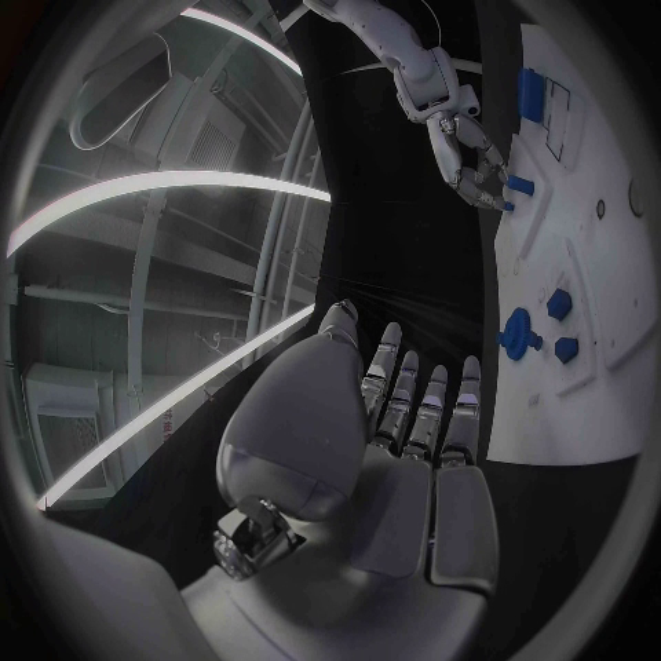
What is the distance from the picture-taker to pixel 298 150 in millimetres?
2351

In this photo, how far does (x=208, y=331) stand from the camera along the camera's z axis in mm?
2284

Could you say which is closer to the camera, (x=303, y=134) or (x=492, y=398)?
(x=492, y=398)

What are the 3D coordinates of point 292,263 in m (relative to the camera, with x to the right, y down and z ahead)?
(-0.591, -0.817, 2.658)

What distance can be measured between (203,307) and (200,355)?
0.647 m

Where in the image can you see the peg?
(518,182)

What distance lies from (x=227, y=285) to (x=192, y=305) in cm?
53.0

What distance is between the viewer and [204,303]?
80.53 inches

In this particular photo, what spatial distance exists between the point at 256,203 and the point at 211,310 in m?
1.346

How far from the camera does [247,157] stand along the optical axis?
79.78 inches

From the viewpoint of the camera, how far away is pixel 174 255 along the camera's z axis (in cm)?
148.1

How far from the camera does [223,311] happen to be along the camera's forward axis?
7.553ft

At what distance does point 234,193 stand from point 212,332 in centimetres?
155.8

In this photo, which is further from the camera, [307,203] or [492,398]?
[307,203]

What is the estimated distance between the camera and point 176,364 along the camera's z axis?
79.67 inches

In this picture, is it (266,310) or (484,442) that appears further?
(266,310)

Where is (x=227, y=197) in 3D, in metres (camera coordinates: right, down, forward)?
(-1.318, -1.362, 1.895)

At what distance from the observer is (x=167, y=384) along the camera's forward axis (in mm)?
1887
